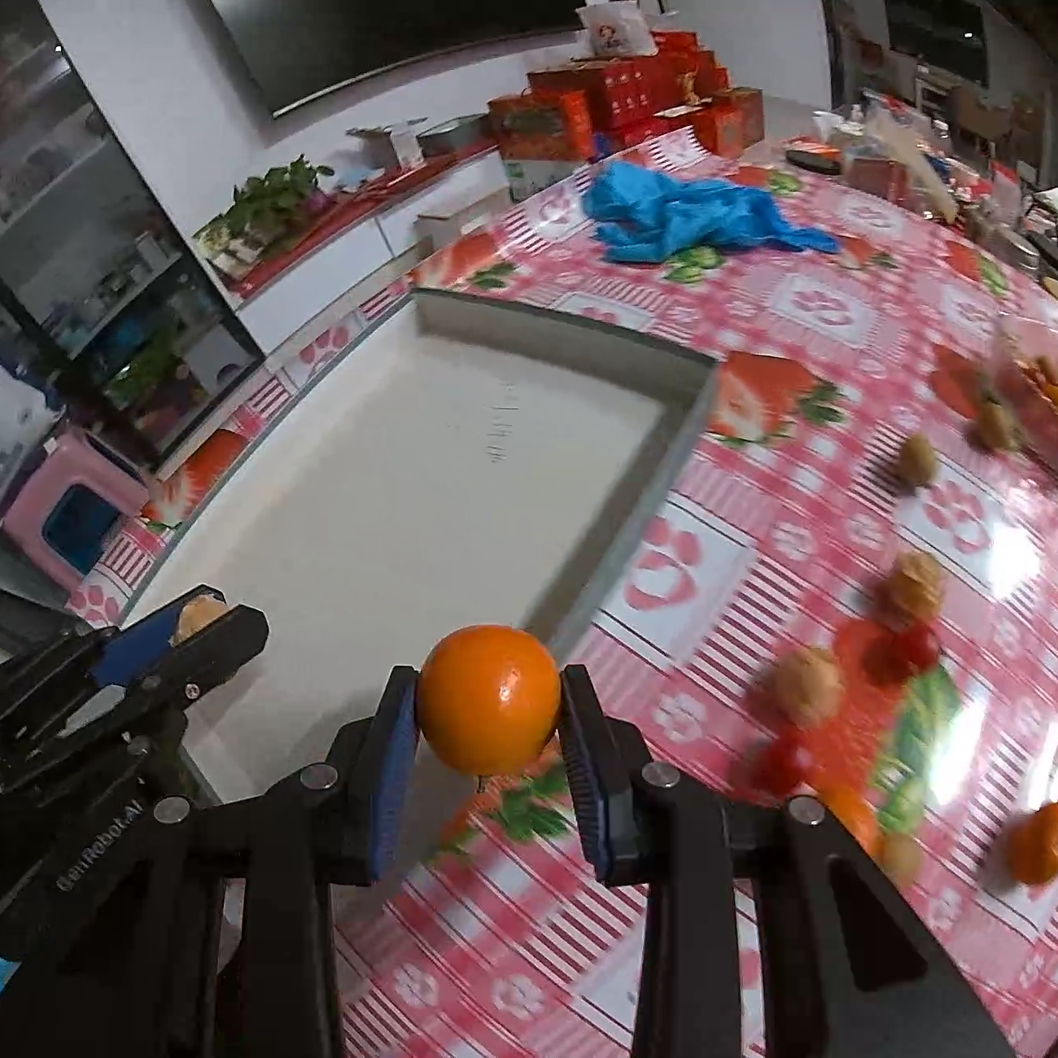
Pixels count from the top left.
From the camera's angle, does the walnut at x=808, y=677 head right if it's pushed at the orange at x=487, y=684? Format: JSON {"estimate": "no"}
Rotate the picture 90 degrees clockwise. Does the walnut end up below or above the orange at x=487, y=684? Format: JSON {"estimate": "below"}
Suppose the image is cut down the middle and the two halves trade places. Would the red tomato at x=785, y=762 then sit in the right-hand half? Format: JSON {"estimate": "no"}
